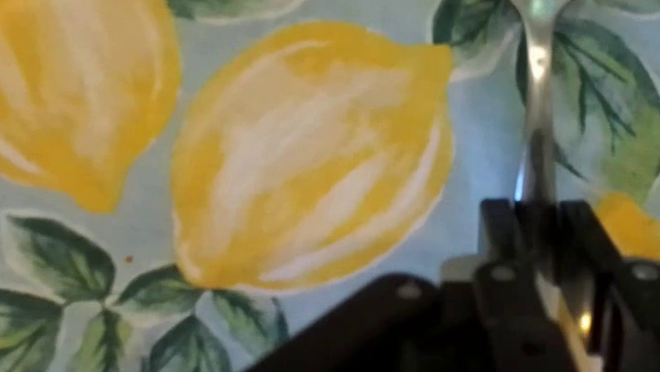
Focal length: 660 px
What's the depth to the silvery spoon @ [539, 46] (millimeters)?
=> 163 mm.
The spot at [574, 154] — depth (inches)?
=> 7 in.
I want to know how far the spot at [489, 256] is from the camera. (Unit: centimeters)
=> 14 cm.
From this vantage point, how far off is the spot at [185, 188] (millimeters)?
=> 189 mm.
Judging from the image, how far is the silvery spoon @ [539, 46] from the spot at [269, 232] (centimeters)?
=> 9 cm.
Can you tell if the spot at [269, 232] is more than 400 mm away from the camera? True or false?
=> False.
